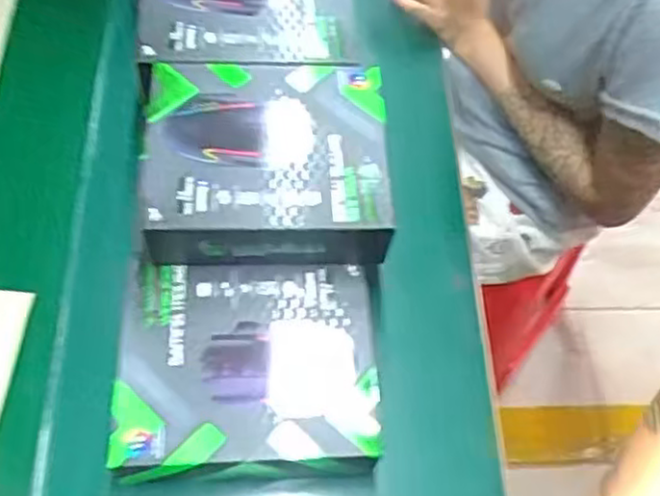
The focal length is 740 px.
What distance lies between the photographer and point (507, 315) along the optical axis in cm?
118.1

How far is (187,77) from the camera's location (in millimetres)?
583

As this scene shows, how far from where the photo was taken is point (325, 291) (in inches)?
22.22

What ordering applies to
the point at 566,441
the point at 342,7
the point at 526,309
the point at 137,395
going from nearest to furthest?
the point at 137,395
the point at 342,7
the point at 526,309
the point at 566,441

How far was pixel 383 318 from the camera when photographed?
0.63m

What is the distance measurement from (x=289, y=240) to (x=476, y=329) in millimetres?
197

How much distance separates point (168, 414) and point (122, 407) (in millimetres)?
31

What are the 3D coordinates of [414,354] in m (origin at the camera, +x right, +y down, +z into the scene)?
(0.070, 0.089, 0.620)

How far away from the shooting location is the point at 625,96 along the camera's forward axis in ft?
2.02

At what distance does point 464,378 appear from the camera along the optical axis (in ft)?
2.03

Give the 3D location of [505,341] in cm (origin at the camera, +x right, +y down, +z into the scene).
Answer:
(28.5, 15.2, 120.7)

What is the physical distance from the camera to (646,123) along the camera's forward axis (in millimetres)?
605

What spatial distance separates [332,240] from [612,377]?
998 mm

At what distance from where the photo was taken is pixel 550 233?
0.88 metres

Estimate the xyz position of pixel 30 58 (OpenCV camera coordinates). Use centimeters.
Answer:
(-31.0, -19.6, 76.6)

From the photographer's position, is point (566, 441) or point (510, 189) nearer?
point (510, 189)

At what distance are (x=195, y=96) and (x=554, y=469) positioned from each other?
1.00m

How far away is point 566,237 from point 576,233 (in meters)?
0.01

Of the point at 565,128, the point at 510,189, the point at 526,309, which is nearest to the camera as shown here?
the point at 565,128

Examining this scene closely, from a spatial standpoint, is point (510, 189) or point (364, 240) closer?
point (364, 240)

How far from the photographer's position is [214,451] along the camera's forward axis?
49.5 cm

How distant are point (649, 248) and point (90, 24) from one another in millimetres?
1195

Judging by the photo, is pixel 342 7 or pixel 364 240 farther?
pixel 342 7
